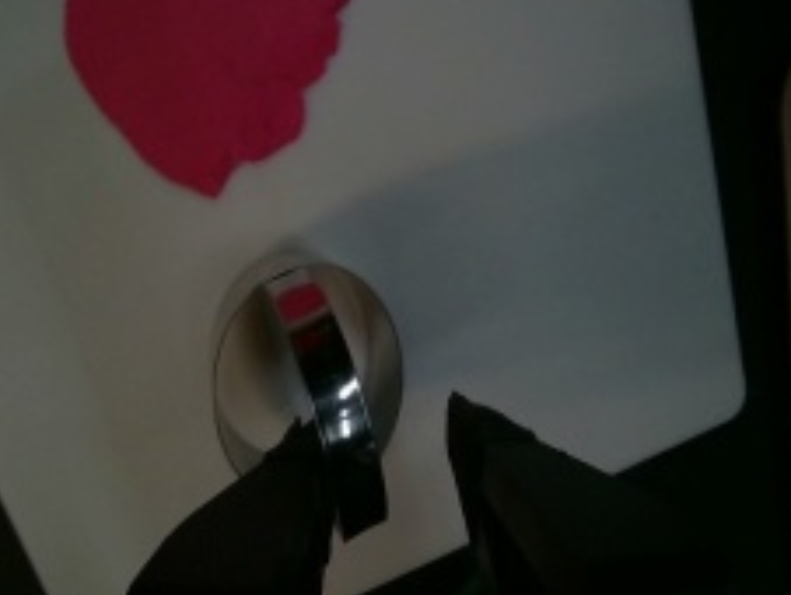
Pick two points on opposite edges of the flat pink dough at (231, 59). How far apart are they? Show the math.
Real size ~ 7.7 cm
Edge pixels: (71, 59), (327, 59)
Apparent size = 327 - 71 = 256 px
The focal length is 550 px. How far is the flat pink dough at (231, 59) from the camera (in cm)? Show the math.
Distance = focal length * real size / apparent size = 550 * 7.7 / 256 = 16.5 cm
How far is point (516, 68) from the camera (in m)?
0.171
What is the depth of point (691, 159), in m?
0.181
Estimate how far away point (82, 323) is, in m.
0.178
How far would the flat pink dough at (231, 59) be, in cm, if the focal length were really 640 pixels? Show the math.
Distance = focal length * real size / apparent size = 640 * 7.7 / 256 = 19.2 cm
